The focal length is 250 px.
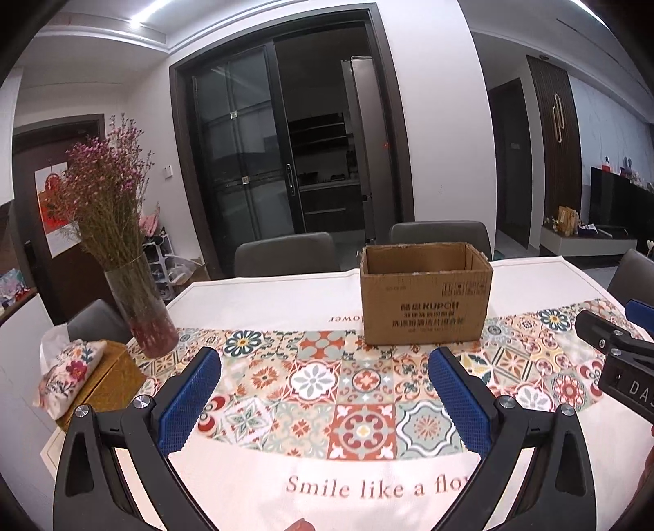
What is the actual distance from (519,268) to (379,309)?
0.568m

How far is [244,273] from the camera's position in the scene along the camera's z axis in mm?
876

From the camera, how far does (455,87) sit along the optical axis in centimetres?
103.3

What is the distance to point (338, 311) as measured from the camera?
60.0 centimetres

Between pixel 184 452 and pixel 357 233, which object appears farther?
pixel 357 233

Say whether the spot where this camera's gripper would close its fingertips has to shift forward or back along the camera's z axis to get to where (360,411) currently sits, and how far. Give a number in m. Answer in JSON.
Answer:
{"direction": "forward", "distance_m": 0.211}

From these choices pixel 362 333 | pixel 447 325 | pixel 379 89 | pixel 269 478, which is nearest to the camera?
pixel 269 478

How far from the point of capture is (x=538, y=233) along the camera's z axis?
202.9cm

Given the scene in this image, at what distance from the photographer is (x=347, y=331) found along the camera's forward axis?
1.726ft

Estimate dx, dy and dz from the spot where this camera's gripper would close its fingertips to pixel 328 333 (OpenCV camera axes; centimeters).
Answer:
(0.9, 8.5, 39.9)

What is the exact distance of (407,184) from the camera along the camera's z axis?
4.536ft

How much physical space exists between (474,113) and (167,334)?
5.997ft

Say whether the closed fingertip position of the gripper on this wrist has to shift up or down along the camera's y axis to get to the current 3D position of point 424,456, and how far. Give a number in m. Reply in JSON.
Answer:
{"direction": "down", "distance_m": 0.198}

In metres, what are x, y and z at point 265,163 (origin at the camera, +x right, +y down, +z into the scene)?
(-0.403, -0.783, 1.554)

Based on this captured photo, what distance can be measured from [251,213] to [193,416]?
5.946ft

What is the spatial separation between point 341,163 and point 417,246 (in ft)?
10.978

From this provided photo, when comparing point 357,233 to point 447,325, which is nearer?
point 447,325

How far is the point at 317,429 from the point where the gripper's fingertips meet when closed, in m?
0.267

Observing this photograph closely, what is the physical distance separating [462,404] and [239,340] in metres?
0.541

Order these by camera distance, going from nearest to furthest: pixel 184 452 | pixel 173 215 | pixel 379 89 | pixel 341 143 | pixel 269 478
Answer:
pixel 269 478 < pixel 184 452 < pixel 379 89 < pixel 173 215 < pixel 341 143

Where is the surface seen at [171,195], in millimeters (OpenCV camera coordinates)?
(-1193, -649, 1626)

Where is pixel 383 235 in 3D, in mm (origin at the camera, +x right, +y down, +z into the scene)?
(429, -313, 1781)

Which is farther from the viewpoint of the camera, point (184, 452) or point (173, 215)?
point (173, 215)

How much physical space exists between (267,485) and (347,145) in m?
3.777

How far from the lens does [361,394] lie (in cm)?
36.9

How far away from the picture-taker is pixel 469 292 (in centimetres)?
37.2

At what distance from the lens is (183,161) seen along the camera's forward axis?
4.909ft
